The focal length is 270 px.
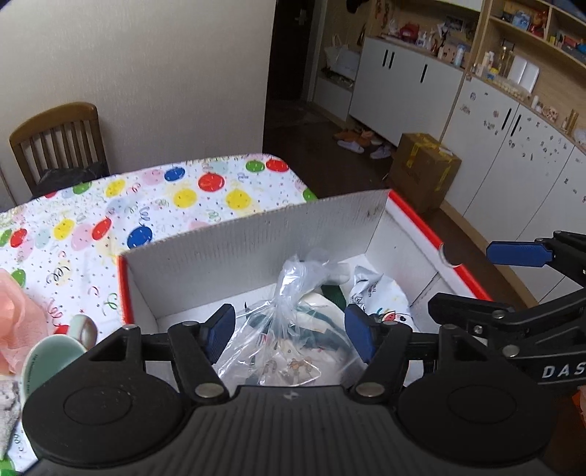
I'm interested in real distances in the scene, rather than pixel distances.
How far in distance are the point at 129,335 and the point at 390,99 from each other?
2161mm

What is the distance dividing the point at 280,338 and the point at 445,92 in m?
1.82

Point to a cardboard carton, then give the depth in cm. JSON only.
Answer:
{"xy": [425, 172], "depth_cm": 142.5}

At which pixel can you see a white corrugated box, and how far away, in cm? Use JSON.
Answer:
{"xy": [256, 234], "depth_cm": 23.8}

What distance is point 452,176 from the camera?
4.776ft

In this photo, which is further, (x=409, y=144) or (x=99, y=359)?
(x=409, y=144)

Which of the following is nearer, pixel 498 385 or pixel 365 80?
pixel 498 385

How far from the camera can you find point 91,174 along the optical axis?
2.526 ft

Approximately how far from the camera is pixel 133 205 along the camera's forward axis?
359 mm

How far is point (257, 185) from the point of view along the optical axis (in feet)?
1.38

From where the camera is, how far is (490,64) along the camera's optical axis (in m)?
1.06

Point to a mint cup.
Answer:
(51,359)

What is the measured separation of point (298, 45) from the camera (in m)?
2.22

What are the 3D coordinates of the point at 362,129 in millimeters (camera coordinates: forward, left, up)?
(2229, -635, 1020)

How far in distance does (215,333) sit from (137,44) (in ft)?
3.46

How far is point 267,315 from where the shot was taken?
8.56 inches

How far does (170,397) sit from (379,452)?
0.150 ft

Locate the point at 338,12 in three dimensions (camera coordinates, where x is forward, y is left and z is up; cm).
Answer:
(191.5, -46.2, 224.2)

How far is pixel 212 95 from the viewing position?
96.1 centimetres

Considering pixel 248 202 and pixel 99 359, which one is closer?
pixel 99 359

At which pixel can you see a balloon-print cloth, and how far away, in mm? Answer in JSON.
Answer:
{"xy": [165, 205], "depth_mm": 368}
